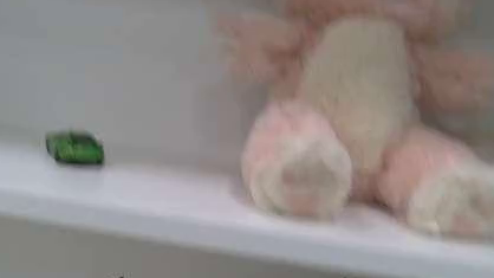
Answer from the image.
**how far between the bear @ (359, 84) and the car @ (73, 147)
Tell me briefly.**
The distance separating the bear @ (359, 84) and the car @ (73, 147) is roughly 23.7 cm.

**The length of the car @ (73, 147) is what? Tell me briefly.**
The estimated length of the car @ (73, 147) is 4.9 cm.

